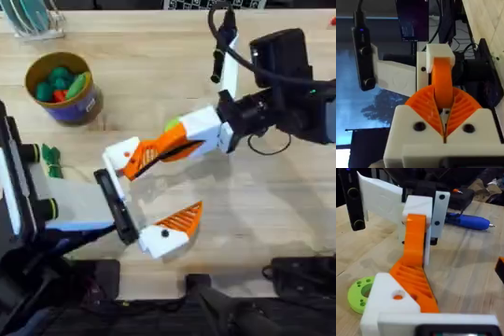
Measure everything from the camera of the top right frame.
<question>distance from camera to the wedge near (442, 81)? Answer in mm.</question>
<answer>185 millimeters</answer>
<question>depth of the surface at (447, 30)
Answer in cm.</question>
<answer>96.8 centimeters</answer>
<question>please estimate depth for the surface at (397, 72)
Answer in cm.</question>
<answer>30.4 centimeters</answer>
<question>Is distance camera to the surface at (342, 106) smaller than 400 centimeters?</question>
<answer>yes</answer>
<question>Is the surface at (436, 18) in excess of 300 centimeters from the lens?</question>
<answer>no</answer>
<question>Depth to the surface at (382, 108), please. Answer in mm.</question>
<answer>2559 millimeters</answer>
